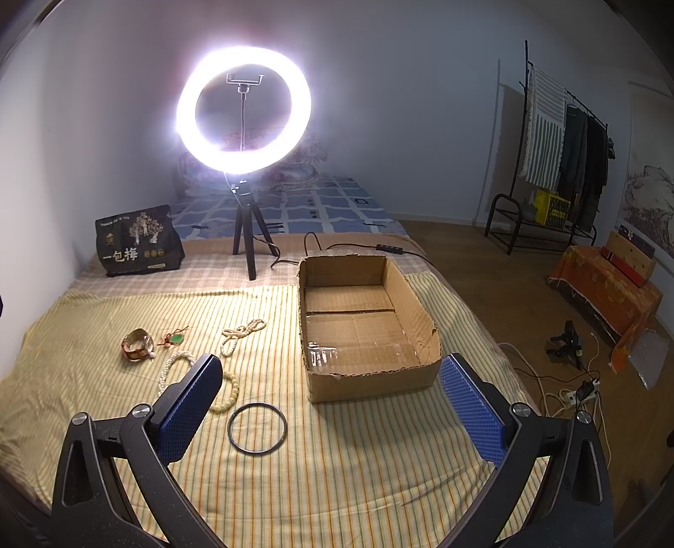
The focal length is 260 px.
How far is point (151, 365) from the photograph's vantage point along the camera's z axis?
0.303 meters

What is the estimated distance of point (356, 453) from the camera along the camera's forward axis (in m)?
0.235

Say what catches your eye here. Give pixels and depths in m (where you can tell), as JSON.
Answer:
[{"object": "clothes rack", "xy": [564, 169]}, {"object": "cardboard box", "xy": [402, 299], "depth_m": 0.419}, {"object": "lit ring light", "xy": [242, 110]}, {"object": "dark thin bangle", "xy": [257, 428]}, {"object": "black snack bag", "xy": [139, 243], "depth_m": 0.482}, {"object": "yellow striped cloth", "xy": [105, 380]}]

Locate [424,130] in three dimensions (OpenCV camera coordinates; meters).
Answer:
(0.659, -1.062, 1.535)

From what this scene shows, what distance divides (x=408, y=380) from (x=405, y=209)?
5.825 ft

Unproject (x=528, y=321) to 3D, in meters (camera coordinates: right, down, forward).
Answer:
(0.902, 0.192, 0.930)

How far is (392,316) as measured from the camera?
428mm

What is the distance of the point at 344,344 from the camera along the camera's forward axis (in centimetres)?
36.9

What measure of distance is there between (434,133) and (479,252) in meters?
0.904

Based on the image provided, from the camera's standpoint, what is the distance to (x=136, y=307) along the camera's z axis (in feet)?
1.321

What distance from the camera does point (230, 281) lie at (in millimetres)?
501

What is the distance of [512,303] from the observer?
3.434 ft

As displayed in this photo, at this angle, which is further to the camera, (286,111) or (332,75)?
(332,75)

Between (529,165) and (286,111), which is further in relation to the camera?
(529,165)

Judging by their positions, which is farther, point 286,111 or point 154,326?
point 286,111

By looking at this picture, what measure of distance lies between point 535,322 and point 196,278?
132.5cm

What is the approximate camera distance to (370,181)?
1.723m

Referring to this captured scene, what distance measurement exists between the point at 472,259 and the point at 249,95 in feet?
4.864
